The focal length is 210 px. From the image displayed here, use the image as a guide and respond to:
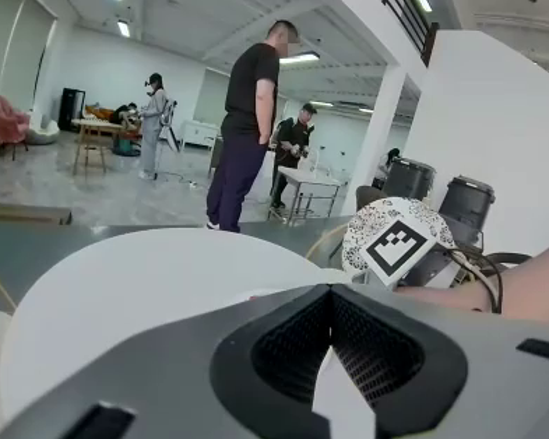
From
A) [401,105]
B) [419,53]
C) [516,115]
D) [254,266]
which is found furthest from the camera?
[401,105]

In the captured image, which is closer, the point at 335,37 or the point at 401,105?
the point at 335,37

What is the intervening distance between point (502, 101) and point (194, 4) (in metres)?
4.856

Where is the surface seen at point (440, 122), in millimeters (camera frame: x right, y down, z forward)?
(2533, -1464, 2367)

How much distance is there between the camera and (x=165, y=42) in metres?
3.894

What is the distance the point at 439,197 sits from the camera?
2.578 meters

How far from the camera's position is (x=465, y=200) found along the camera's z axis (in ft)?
5.801

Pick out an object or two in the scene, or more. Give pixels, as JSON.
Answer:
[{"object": "table", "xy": [115, 287]}]

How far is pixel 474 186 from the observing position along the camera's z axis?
1.653 meters

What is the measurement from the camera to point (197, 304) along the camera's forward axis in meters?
0.322

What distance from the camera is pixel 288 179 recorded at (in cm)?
229.4

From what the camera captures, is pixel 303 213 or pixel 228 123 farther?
pixel 303 213

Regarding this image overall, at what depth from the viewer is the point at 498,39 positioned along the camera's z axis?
7.978 ft

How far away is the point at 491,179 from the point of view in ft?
6.307

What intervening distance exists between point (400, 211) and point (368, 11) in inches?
90.09

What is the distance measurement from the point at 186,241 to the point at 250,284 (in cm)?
16.2

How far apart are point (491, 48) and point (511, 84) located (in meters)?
0.713

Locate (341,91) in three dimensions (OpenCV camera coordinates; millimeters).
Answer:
(1668, -3392, 4727)
